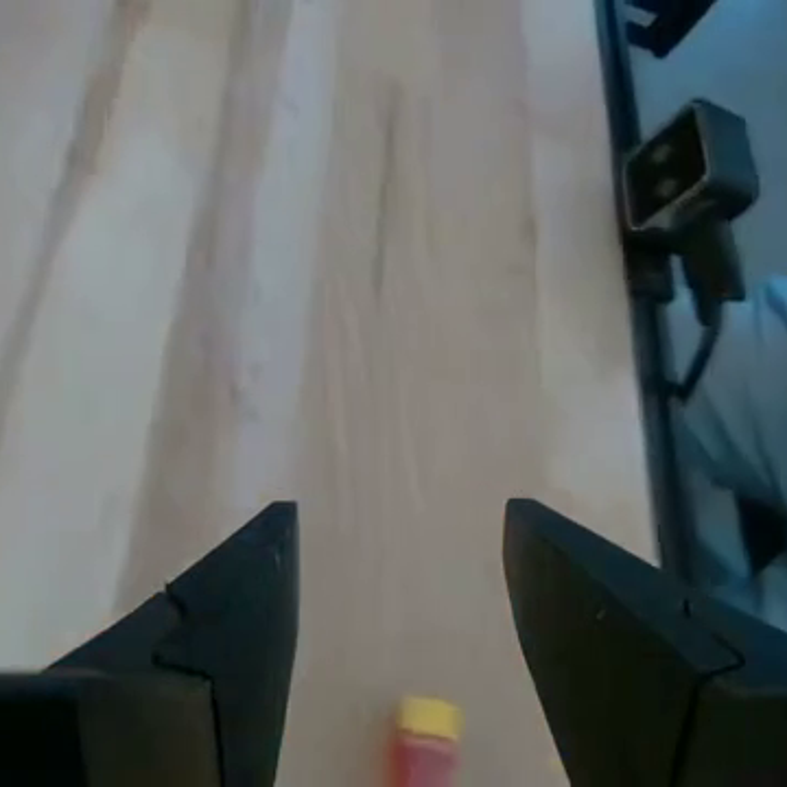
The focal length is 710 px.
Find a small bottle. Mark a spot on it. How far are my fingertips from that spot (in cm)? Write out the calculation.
Where the fingertips would meet: pixel (397, 524), depth ≈ 11.0 cm
Small bottle: pixel (429, 718), depth ≈ 20.6 cm
Forward = object depth - fingertip depth = 20.6 - 11.0 = 9.6 cm
Right of the fingertips ≈ 1.9 cm
Down from the fingertips ≈ 7.4 cm
Straight-line distance = sqrt(forward^2 + right^2 + down^2) = sqrt(9.6^2 + 1.9^2 + 7.4^2) = 12.3 cm
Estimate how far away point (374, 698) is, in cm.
21.1
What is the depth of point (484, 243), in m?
0.29
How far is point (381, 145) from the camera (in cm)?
29.8
